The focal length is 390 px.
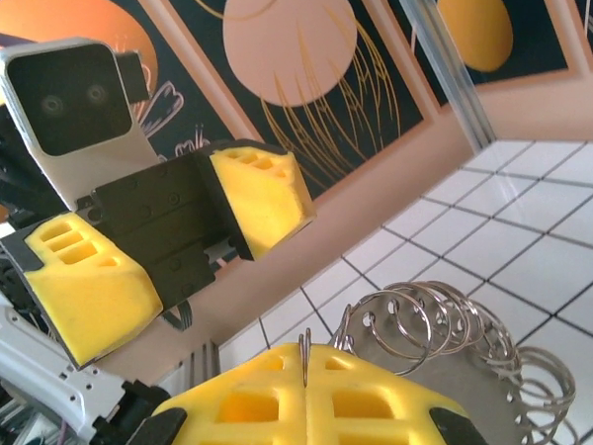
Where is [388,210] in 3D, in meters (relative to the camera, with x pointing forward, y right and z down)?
(0.841, 0.199, -0.027)

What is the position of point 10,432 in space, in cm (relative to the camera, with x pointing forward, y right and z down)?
(102.8, -75.7, 55.6)

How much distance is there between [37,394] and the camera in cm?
41.7

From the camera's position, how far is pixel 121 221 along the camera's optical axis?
0.600 ft

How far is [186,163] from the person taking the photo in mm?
202

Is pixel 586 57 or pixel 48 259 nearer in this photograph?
pixel 48 259

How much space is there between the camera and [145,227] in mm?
190

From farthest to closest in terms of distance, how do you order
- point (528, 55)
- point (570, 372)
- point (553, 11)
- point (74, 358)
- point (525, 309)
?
point (528, 55) → point (553, 11) → point (525, 309) → point (570, 372) → point (74, 358)

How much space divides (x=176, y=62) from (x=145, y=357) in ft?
1.867

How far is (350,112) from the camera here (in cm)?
78.0

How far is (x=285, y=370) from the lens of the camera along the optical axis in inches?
3.05

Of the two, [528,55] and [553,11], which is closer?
[553,11]

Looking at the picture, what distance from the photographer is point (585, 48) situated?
54.5 centimetres

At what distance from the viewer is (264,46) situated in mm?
718

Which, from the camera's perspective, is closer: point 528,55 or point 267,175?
point 267,175

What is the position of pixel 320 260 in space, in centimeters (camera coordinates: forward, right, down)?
(82.8, 5.1, 8.0)

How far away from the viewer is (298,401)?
65 mm

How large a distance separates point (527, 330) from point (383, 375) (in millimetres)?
403

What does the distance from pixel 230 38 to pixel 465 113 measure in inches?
19.73

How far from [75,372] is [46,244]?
1.217ft

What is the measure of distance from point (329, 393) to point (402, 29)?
0.837m

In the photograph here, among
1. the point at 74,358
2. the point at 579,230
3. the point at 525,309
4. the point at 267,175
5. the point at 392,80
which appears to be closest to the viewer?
the point at 74,358
